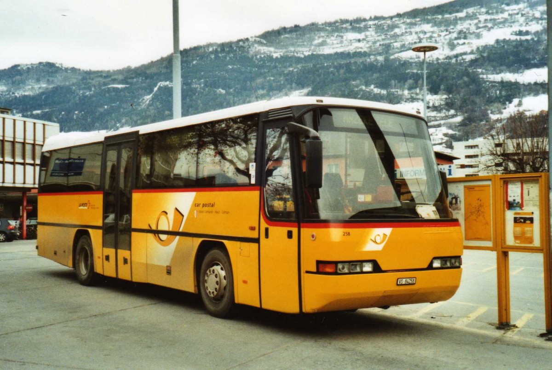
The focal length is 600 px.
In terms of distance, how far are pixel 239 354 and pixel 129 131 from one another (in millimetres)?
5969

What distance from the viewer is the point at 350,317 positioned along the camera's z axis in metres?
8.83

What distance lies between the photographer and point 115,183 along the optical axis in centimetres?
1127

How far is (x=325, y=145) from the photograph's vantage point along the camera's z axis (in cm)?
721

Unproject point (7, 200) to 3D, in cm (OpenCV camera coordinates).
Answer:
(-2538, 150, 5703)

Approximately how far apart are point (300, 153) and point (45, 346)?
361cm

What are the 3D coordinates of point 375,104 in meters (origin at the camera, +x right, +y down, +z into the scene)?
(1.29, -1.05, 7.89)

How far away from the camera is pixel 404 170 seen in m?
7.42

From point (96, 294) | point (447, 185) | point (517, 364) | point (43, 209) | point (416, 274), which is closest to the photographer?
point (517, 364)

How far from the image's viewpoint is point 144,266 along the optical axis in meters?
10.2

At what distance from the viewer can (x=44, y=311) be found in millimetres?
9070

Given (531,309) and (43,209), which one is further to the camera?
(43,209)

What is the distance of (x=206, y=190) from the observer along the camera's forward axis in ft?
28.7

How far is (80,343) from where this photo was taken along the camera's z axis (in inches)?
270

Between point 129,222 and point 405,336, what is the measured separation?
5483 mm

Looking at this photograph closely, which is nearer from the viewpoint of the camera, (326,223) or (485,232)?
(326,223)

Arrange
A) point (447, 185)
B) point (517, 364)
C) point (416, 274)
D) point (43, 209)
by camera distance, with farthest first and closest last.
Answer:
point (43, 209)
point (447, 185)
point (416, 274)
point (517, 364)

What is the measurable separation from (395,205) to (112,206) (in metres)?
6.09

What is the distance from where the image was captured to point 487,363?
19.8ft

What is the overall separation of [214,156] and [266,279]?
7.03 feet

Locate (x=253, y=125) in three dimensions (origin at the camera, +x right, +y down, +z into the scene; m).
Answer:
(-0.30, -0.79, 8.09)

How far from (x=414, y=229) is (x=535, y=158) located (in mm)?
49407

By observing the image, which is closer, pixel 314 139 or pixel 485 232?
pixel 314 139
